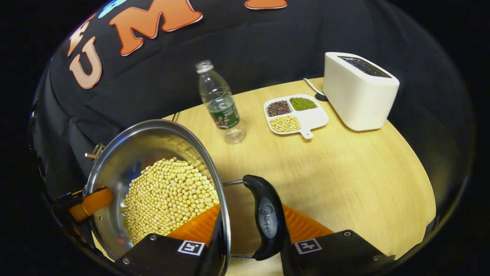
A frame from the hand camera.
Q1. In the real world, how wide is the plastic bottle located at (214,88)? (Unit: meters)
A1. Just about 0.057 meters.

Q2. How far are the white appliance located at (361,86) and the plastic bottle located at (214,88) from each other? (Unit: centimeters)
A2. Around 28.5 centimeters, point to point.

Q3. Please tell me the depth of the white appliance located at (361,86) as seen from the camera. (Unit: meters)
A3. The depth is 0.204 meters.

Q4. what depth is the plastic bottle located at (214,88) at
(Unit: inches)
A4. Approximately 10.3 inches.

